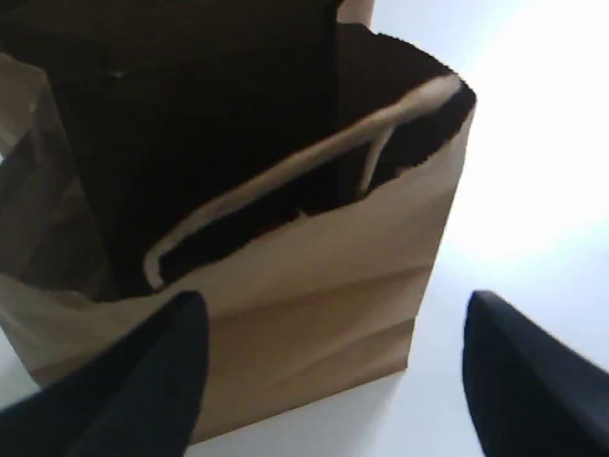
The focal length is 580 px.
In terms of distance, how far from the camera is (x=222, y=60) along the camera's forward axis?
0.331 meters

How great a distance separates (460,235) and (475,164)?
0.083 metres

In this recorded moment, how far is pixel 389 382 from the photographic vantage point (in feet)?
1.235

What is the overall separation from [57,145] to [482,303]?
193mm

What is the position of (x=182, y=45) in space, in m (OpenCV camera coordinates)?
(-0.065, -0.098, 0.319)

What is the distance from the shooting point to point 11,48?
29.5 centimetres

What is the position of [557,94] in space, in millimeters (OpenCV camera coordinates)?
(258, -137, 583)

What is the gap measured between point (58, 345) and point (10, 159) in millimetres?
67

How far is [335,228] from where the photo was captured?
0.663 feet

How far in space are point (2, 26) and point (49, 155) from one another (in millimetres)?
97

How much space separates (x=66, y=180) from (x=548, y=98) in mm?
488

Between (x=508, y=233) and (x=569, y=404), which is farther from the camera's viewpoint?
(x=508, y=233)

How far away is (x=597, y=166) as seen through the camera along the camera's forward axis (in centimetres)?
52.6

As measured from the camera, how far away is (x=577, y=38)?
2.092ft

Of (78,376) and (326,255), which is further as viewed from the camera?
(326,255)

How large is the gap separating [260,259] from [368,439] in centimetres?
21.3

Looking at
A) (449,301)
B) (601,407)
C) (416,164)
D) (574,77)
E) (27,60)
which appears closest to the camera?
(601,407)

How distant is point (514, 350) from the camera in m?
0.091

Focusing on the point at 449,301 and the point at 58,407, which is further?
the point at 449,301

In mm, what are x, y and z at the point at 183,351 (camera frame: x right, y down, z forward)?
(-20, 21, 100)

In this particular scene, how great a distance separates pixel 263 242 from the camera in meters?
0.187

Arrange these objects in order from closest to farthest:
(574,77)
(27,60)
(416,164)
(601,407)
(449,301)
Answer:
(601,407) → (416,164) → (27,60) → (449,301) → (574,77)

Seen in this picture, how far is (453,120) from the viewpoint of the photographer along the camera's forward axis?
0.723ft
